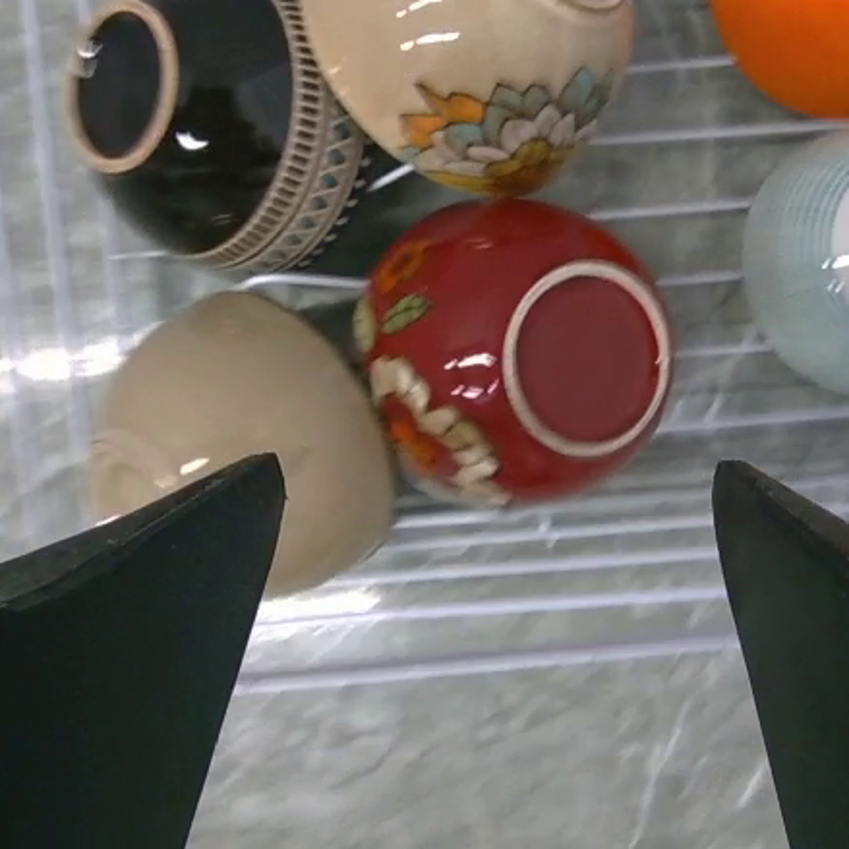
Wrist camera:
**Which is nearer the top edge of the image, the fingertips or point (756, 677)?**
The fingertips are nearer the top of the image than point (756, 677).

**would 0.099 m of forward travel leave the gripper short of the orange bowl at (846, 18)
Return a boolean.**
True

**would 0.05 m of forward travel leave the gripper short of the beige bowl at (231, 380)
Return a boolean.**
True

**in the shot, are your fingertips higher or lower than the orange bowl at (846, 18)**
In the shot, the fingertips appear lower than the orange bowl at (846, 18).

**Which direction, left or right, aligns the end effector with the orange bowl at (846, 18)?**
I'd say right.

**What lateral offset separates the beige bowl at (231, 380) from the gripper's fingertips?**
I'd say 83 mm to the left.

